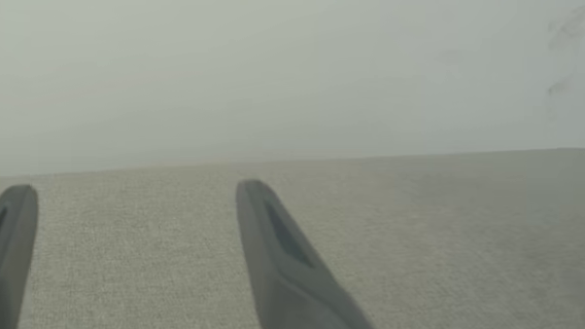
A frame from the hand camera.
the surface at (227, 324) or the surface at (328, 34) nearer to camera surface at (227, 324)
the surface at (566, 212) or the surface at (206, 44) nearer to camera surface at (566, 212)
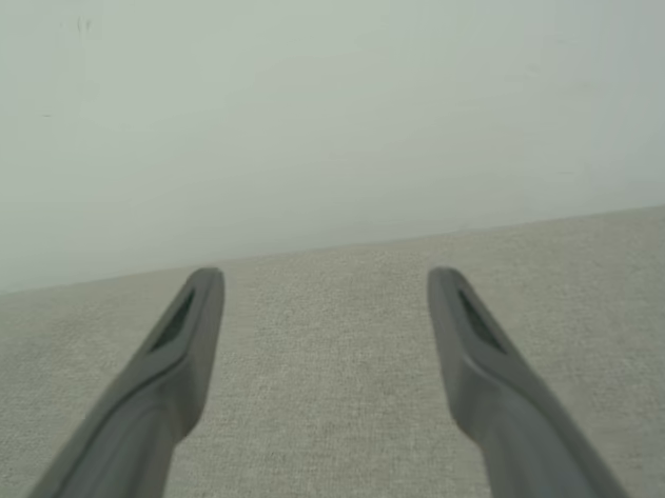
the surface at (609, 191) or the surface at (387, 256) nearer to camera surface at (387, 256)
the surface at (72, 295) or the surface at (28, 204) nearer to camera surface at (72, 295)
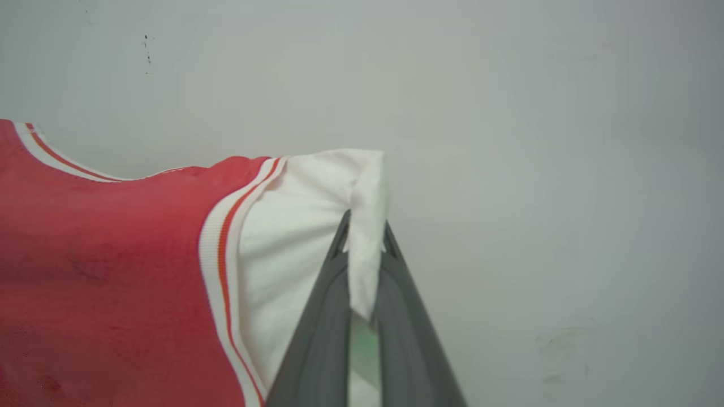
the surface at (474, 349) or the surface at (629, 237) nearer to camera surface at (629, 237)
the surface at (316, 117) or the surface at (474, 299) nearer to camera surface at (316, 117)
